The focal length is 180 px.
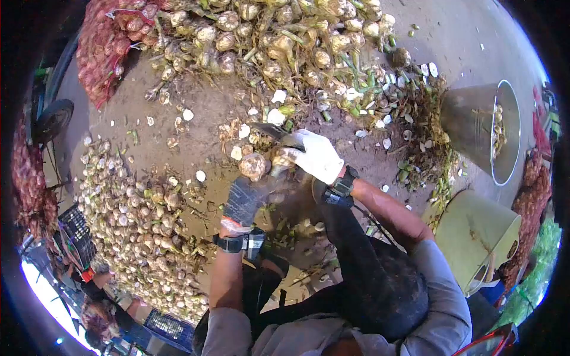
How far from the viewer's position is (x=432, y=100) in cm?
43.6

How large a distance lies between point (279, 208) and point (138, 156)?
24.43 inches

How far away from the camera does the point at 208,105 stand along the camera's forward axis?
0.49 metres

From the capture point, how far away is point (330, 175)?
34.3cm

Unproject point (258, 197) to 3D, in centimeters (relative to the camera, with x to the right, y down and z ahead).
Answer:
(-6.0, 2.8, 35.2)

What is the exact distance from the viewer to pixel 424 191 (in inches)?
23.17

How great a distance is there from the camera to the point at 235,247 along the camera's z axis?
0.35m

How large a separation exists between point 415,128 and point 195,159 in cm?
74.8

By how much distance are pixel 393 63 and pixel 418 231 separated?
0.49 metres

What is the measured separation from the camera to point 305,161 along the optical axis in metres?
0.35

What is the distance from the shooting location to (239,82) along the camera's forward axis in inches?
17.94

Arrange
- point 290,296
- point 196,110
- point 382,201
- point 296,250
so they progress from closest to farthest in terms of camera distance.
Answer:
point 382,201
point 196,110
point 296,250
point 290,296

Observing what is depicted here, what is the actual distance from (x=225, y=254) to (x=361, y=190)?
30.5cm

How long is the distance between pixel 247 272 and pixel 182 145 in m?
0.51

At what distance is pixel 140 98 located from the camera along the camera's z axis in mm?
465

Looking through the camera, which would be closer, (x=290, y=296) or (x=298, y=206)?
(x=298, y=206)

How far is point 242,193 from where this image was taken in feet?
1.12

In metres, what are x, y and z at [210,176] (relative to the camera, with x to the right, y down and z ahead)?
(-0.262, -0.022, 0.577)

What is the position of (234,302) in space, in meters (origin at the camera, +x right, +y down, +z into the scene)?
(-0.123, 0.272, 0.337)

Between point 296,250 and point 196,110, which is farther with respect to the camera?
point 296,250

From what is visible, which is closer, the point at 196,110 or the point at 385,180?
the point at 196,110

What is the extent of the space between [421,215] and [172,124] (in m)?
1.04

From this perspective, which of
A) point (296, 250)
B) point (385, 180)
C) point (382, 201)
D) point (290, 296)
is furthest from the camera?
point (290, 296)
